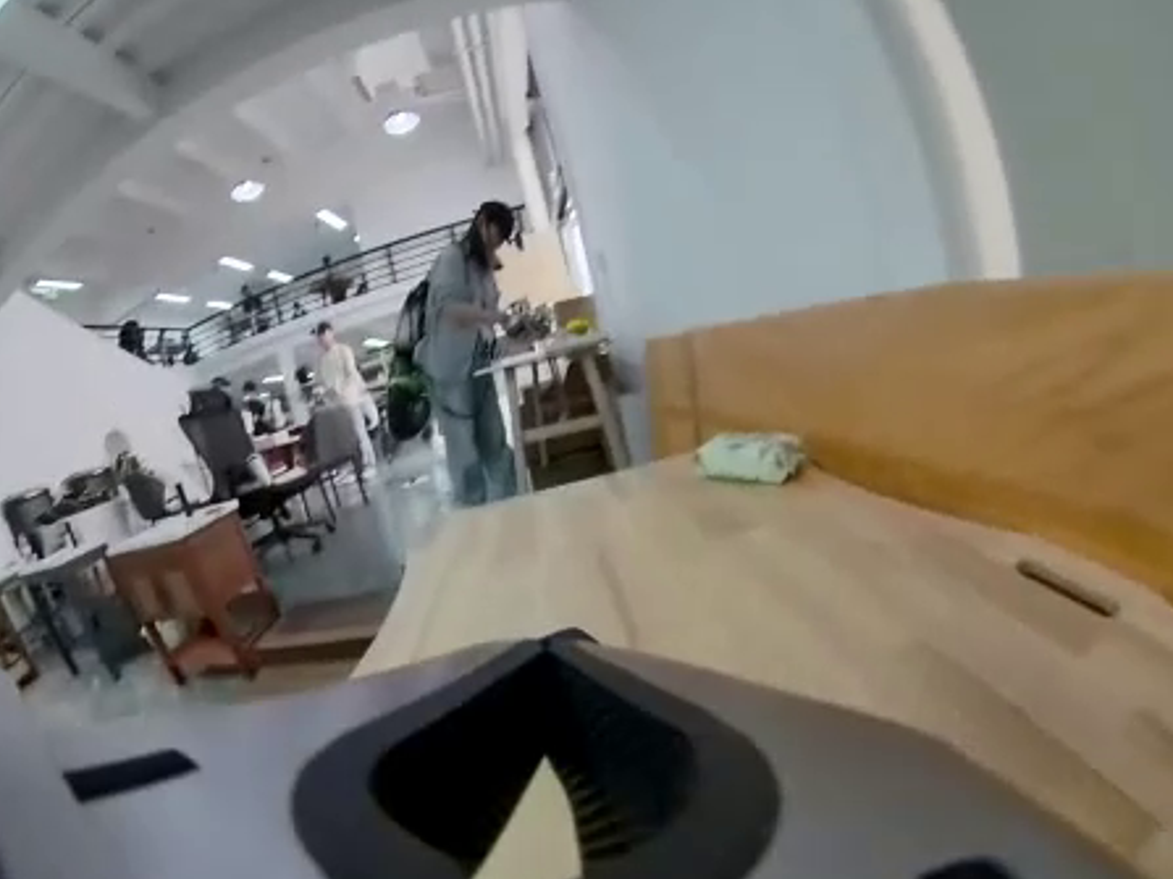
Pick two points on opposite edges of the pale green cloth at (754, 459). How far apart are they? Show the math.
True span ≈ 17.9 cm
Endpoints: (696, 459), (804, 459)
Apparent span = 804 - 696 = 108 px
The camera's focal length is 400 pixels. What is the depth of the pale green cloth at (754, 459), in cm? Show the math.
Depth = focal length * true span / apparent span = 400 * 17.9 / 108 = 66.3 cm
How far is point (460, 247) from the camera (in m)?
1.631
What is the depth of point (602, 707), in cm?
8.1
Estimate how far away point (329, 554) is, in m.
2.146
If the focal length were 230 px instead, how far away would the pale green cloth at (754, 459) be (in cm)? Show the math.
Depth = focal length * true span / apparent span = 230 * 17.9 / 108 = 38.1 cm
